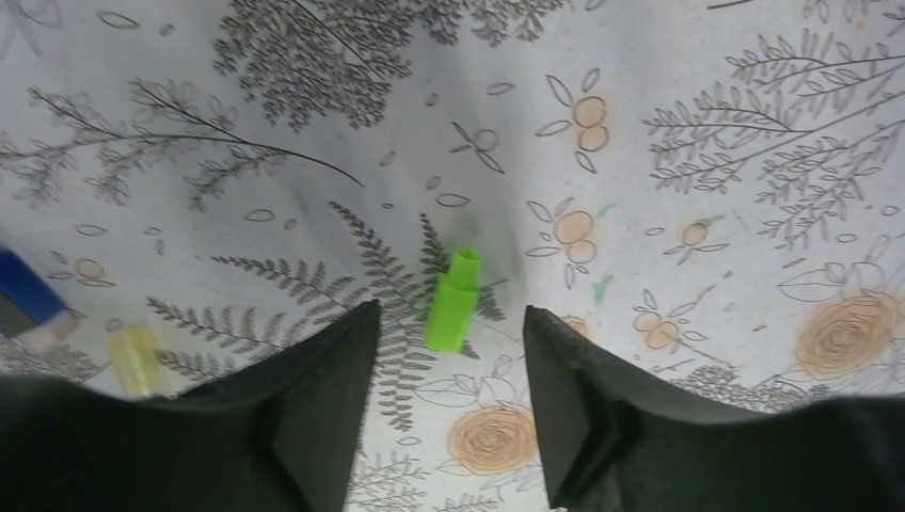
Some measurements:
Which gripper side, right or left, should face away from the dark blue pen cap at [29, 299] for a sideways push, as the camera sees it?
Right

In which direction, rightward or leftward from the camera, would a sideways sweep of the dark blue pen cap at [29, 299] bring it into contact with the green cap at [454, 304]?
Rightward

